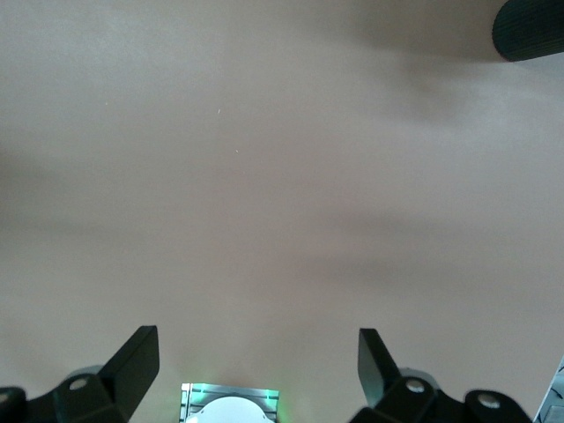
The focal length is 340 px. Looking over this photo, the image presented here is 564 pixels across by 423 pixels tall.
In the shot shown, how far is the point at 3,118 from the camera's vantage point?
0.53m

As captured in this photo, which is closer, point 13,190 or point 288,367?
point 13,190

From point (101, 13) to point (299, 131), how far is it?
0.34 meters

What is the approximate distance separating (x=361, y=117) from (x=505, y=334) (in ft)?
1.75

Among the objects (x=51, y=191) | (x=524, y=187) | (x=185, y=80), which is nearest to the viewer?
(x=185, y=80)

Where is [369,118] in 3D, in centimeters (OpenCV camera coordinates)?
(14.0, -15.4, 55.6)

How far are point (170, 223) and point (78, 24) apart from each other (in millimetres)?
327

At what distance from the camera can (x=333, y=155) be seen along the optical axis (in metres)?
0.57

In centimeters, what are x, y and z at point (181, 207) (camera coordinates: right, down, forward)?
(-17.4, -0.9, 58.0)

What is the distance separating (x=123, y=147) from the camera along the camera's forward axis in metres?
0.55

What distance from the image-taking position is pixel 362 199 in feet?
1.95

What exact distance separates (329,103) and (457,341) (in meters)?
0.54

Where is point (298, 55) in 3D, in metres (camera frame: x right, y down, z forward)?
(0.022, -0.242, 0.524)

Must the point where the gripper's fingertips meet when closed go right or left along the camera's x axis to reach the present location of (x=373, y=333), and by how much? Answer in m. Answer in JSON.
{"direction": "right", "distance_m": 0.047}

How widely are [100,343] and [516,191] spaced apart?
818 millimetres

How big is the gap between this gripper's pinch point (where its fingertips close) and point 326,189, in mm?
441

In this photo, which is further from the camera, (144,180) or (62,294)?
(62,294)

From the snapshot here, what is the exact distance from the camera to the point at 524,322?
2.233ft

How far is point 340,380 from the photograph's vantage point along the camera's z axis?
2.283 ft

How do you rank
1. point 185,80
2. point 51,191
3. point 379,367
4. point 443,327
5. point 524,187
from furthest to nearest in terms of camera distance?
point 443,327 → point 524,187 → point 51,191 → point 185,80 → point 379,367

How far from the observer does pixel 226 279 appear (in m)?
0.62

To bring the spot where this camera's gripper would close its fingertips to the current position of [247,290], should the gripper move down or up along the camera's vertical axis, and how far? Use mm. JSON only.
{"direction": "down", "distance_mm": 83}

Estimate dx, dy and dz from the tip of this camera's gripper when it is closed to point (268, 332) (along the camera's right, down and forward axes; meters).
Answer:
(-0.020, 0.171, 0.493)

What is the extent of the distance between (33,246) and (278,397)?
1.790 ft

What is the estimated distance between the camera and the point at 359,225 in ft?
1.99

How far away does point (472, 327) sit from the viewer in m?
0.68

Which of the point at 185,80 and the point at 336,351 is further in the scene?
the point at 336,351
